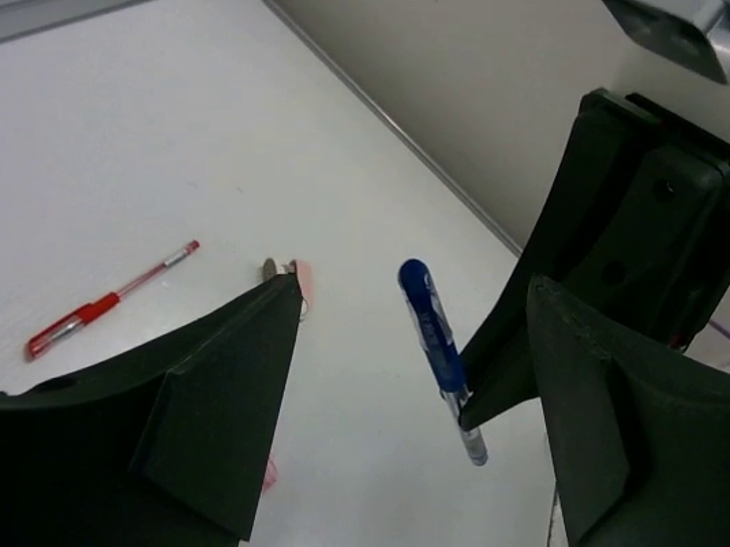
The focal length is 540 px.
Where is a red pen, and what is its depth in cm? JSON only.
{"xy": [82, 315], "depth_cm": 37.4}
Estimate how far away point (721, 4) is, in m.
0.141
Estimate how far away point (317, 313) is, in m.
0.516
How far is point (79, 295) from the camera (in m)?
0.385
